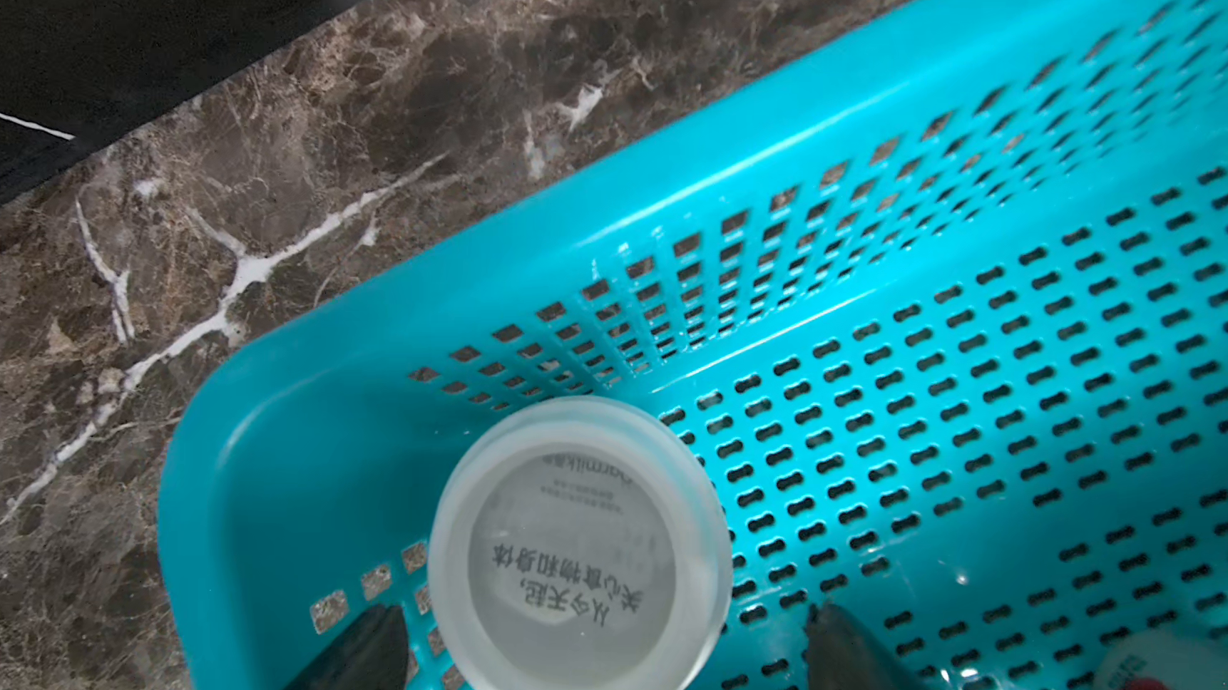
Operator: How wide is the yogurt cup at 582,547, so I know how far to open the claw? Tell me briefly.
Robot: It measures about 6.7 centimeters.
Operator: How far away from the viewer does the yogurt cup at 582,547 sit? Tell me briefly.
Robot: About 11.2 centimeters from the camera.
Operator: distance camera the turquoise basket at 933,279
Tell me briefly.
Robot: It's roughly 17.1 centimeters from the lens.
